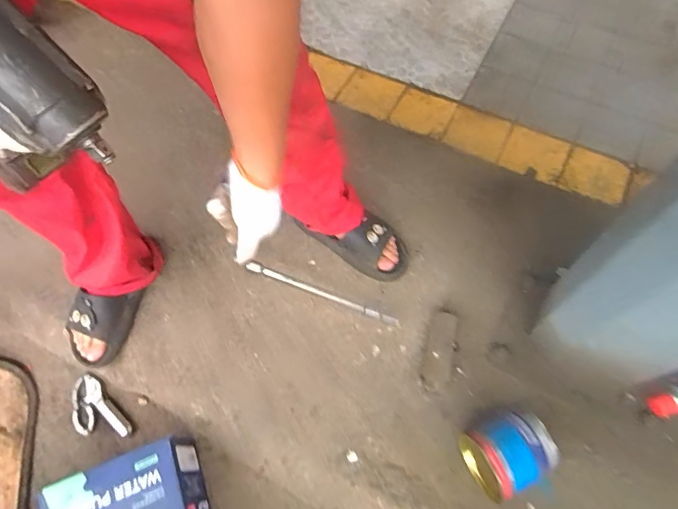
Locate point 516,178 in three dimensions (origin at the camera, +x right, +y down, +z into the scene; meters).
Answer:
(0.429, -0.183, 1.032)

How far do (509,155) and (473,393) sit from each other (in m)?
0.581

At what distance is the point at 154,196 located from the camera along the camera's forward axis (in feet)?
3.504

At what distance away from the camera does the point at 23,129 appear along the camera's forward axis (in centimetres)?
33.0

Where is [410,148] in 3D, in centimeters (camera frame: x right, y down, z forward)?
(18.1, -26.6, 110.1)

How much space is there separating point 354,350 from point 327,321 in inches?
3.18

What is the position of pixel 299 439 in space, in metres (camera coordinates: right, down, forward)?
(-0.070, 0.337, 0.816)

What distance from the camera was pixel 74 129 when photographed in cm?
34.4

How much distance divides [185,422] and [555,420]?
703 mm

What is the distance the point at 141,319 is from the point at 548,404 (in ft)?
2.688

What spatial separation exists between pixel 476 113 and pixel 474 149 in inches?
4.75

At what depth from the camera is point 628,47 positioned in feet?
3.707

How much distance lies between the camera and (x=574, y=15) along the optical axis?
4.046 ft

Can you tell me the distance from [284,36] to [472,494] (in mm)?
752

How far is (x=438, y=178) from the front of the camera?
1051 millimetres

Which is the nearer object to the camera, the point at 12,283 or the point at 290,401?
the point at 290,401

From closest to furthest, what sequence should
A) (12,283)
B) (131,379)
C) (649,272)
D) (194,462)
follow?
1. (649,272)
2. (194,462)
3. (131,379)
4. (12,283)

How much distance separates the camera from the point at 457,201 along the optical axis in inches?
40.20

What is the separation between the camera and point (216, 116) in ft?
3.758

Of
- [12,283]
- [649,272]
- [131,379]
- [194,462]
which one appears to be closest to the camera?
[649,272]

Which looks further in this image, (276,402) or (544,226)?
(544,226)

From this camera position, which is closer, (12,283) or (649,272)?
(649,272)

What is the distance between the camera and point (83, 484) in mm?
762
